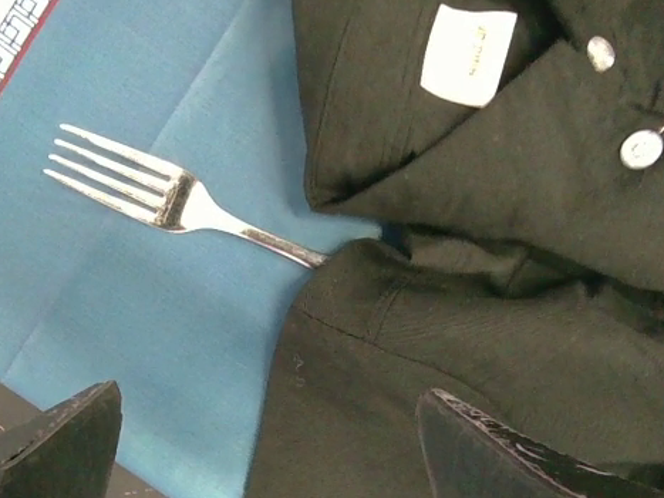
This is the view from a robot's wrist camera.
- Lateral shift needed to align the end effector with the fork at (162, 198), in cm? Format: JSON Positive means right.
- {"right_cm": -4.7}
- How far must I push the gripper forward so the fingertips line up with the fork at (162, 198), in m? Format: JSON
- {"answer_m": 0.107}
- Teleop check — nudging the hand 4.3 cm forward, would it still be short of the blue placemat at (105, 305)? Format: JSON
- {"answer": true}
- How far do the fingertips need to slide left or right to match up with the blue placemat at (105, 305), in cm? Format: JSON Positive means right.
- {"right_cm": -7.2}
